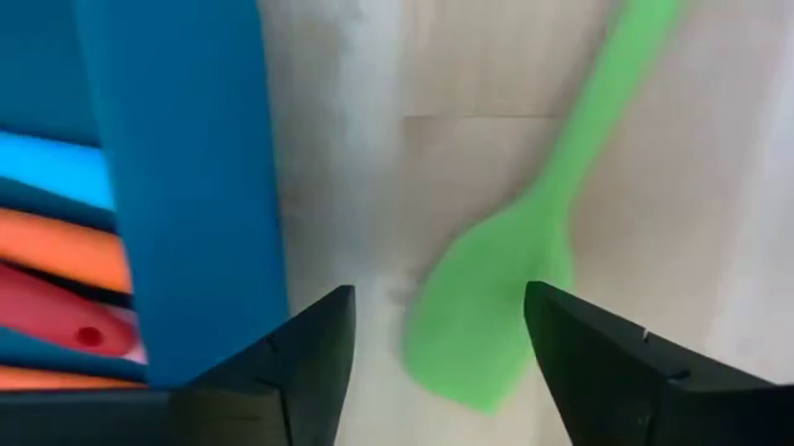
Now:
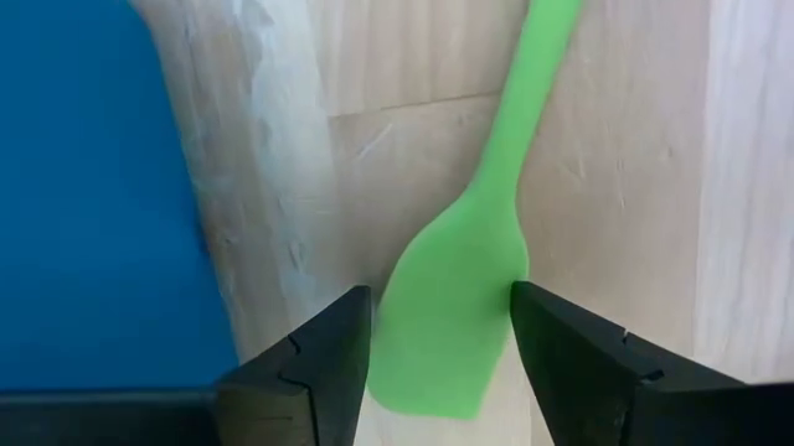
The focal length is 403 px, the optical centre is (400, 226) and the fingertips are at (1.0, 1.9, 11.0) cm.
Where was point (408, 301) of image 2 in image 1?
[451, 288]
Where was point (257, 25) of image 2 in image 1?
[351, 19]
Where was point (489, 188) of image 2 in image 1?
[542, 199]
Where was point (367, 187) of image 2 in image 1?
[429, 185]
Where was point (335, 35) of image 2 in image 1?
[422, 39]
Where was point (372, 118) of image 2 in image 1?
[443, 123]
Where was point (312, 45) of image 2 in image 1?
[398, 46]
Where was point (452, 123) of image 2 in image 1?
[515, 138]
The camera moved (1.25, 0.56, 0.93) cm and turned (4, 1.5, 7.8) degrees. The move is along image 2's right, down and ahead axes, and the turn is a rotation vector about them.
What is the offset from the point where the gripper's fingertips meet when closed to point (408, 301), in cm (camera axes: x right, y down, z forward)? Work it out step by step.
Same point in image 1: (451, 288)
Lens distortion: small
Corrected for the turn = (451, 288) rotated by (-4, -1.5, -7.8) degrees = (451, 310)
Shift in x = 451 - 408 = 43 px
Pixels from centre = 451 - 400 = 51 px
Depth = (focal length × move right - pixels from centre × move ahead) / shift = (403 × 1.25 - 51 × 0.93) / 43 = (503.75 - 47.43) / 43 = 456.32 / 43 = 10.6 cm
Right of the camera = (x - centre x) × depth / focal length = (408 - 400) × 10.6 / 403 = 0.2 cm
Down from the camera = (y - centre y) × depth / focal length = (301 - 226) × 10.6 / 403 = 2.0 cm
From the fingertips = (right, down, depth) - fingertips = (0.2, 2.0, 10.6) - (1.0, 1.9, 11.0) = (-0.8, 0.1, -0.4) cm
Is that point where the fingertips would close? yes
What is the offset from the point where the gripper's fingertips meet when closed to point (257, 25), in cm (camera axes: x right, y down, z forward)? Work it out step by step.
Same point in image 1: (351, 19)
Lens distortion: small
Corrected for the turn = (351, 19) rotated by (-4, -1.5, -7.8) degrees = (317, 61)
Shift in x = 317 - 257 = 60 px
Pixels from centre = 317 - 400 = -83 px
Depth = (focal length × move right - pixels from centre × move ahead) / shift = (403 × 1.25 - (-83) × 0.93) / 60 = (503.75 - (-77.19)) / 60 = 580.94 / 60 = 9.7 cm
Right of the camera = (x - centre x) × depth / focal length = (257 - 400) × 9.7 / 403 = -3.4 cm
Down from the camera = (y - centre y) × depth / focal length = (25 - 226) × 9.7 / 403 = -4.8 cm
From the fingertips = (right, down, depth) - fingertips = (-3.4, -4.8, 9.7) - (1.0, 1.9, 11.0) = (-4.4, -6.7, -1.3) cm
Is that point where the fingertips would close? no
